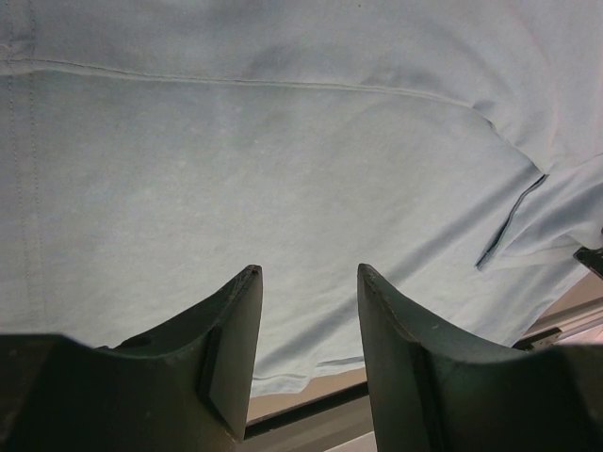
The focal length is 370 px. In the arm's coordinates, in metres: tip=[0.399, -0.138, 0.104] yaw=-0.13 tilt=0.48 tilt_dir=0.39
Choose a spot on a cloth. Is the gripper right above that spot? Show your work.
Cloth: pixel (189, 140)
Where the gripper would land: (249, 180)
Error right in the image ≈ -0.028 m
Error up in the image ≈ 0.031 m
Image right, in the arm's axes = (cos(yaw), sin(yaw)) = (cos(-0.13), sin(-0.13)) = (0.992, -0.130)
Image up, in the arm's axes = (-sin(yaw), cos(yaw)) = (0.130, 0.992)
Move = error right × image right + error up × image up = -0.028 × (0.992, -0.130) + 0.031 × (0.130, 0.992) = (-0.024, 0.034) m
Target = tip + move = (0.399, -0.138) + (-0.024, 0.034) = (0.375, -0.104) m
Length of the move = √((-0.024)² + 0.034²) = 0.042 m
Lined up (within 0.02 m)? 0.042 ≥ 0.02, so no
